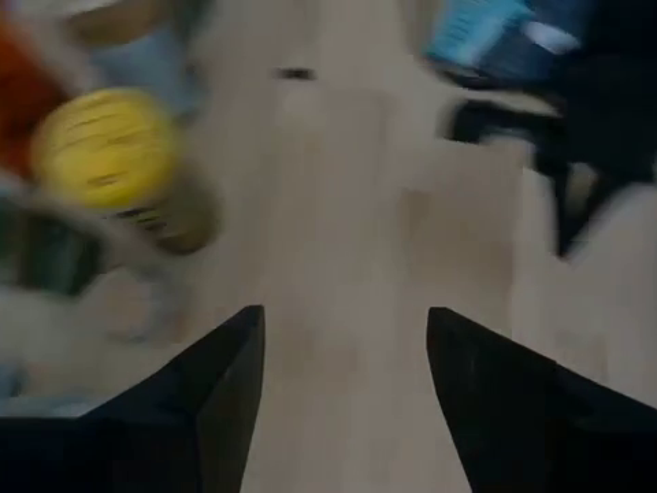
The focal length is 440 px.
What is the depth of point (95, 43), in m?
0.317
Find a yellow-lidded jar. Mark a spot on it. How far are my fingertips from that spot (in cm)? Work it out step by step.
Where the fingertips would meet: pixel (348, 328), depth ≈ 11.0 cm
Yellow-lidded jar: pixel (107, 149), depth ≈ 16.6 cm
Forward = object depth - fingertip depth = 16.6 - 11.0 = 5.6 cm
Right of the fingertips ≈ -8.5 cm
Down from the fingertips ≈ -5.7 cm
Total distance = √(forward² + right² + down²) = √(5.6² + (-8.5)² + (-5.7)²) = 11.7 cm
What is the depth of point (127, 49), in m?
0.327
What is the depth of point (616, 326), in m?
0.396
